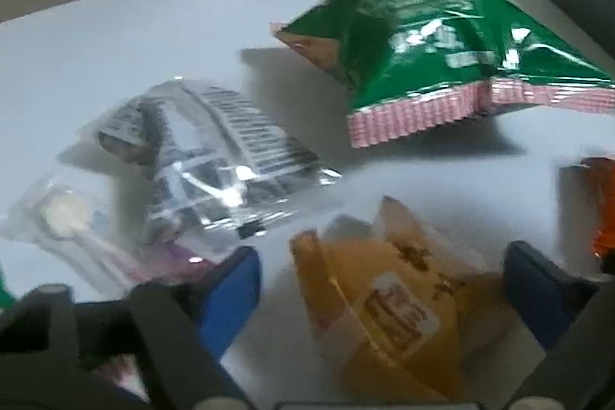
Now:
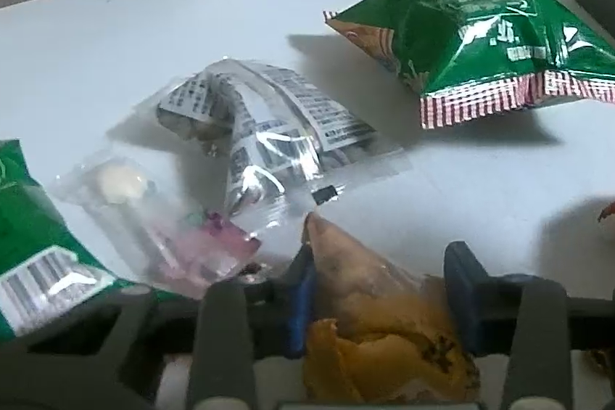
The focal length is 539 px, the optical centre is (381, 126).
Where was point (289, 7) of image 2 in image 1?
[244, 21]
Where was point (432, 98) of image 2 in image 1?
[363, 114]
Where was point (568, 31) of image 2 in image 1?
[519, 33]
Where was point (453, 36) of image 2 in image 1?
[385, 45]
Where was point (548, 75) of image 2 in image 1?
[496, 81]
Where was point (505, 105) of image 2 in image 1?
[446, 117]
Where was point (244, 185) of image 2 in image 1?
[162, 217]
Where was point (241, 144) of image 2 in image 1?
[163, 174]
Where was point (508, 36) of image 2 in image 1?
[449, 42]
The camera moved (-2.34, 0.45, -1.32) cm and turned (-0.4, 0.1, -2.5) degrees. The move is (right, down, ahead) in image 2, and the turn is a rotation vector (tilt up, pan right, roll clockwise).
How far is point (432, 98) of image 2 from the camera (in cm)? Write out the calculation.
Same point in image 1: (363, 114)
Lens distortion: small
Corrected for the turn = (363, 114) rotated by (0.4, -0.1, 2.5) degrees = (363, 109)
Shift in x = 363 - 432 = -69 px
Pixels from centre = 363 - 381 = -18 px
Depth = (focal length * move right - pixels from centre * move ahead) / shift = (539 * (-2.34) - (-18) * (-1.32)) / (-69) = (-1261.26 - 23.76) / (-69) = -1285.02 / (-69) = 18.6 cm
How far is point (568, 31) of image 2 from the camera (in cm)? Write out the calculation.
Same point in image 1: (519, 33)
Lens distortion: too large to triangulate
Depth by eye ~ 20.9 cm
